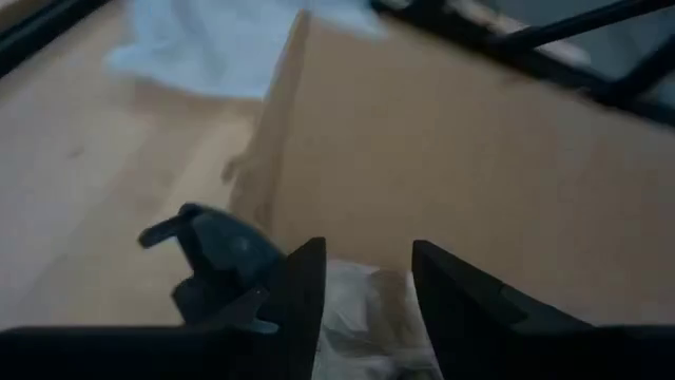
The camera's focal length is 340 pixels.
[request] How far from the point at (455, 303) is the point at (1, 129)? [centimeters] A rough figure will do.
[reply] About 36 cm.
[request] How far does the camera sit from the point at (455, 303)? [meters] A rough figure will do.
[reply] Its depth is about 0.08 m.
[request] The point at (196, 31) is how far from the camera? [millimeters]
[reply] About 381 mm.
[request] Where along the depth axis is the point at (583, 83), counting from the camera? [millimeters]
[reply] Somewhere near 588 mm.
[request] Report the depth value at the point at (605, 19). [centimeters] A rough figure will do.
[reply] About 50 cm from the camera.
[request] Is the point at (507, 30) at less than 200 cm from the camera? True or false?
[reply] True
